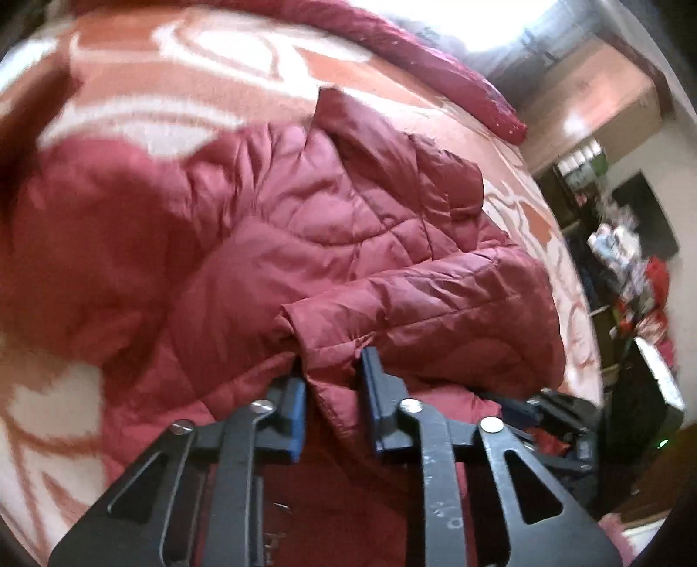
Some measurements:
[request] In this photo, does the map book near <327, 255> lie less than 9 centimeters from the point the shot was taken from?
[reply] I can't find the map book in this picture.
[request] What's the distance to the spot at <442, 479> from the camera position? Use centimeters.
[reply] About 4.9 centimeters
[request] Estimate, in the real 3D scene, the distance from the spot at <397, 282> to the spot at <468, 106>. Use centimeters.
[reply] About 98.8 centimeters
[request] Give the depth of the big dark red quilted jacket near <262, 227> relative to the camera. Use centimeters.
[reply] About 15.7 centimeters
